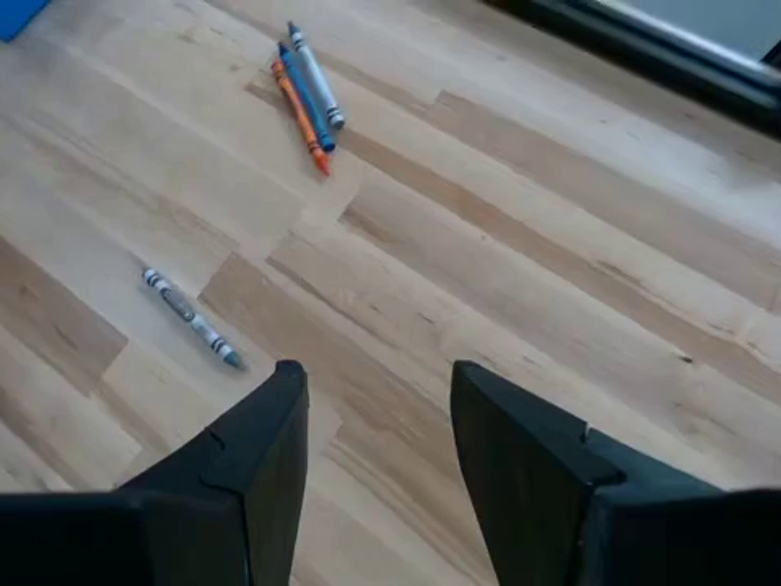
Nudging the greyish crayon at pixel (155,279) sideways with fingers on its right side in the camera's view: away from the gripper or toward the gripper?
away from the gripper
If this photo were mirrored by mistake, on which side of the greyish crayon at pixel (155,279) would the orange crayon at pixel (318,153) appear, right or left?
left
